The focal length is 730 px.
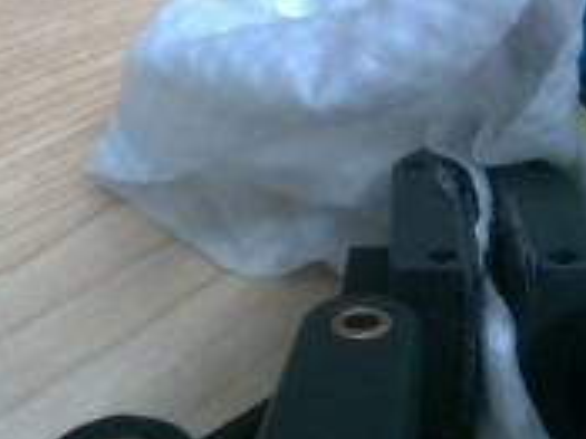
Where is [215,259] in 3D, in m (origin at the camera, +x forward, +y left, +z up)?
(0.108, 0.011, -0.006)

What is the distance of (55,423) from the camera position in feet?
0.330

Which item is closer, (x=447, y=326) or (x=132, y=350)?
(x=447, y=326)

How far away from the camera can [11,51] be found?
0.420ft

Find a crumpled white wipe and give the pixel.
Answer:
(363, 85)

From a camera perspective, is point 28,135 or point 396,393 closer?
point 396,393

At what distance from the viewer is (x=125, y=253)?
0.367ft

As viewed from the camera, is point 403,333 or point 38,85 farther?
point 38,85

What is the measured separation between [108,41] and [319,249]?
2.28 inches

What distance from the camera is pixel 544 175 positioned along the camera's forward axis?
0.081 metres

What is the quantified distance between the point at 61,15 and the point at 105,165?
3.6 centimetres

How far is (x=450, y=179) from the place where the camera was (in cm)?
8.1

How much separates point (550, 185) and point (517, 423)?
0.087 ft

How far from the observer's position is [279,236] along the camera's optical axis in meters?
0.100

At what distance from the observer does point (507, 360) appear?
0.237 ft

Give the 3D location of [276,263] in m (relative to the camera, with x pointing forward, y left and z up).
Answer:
(0.102, 0.002, -0.006)

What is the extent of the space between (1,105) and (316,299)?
62mm

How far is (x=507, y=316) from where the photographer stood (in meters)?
0.075
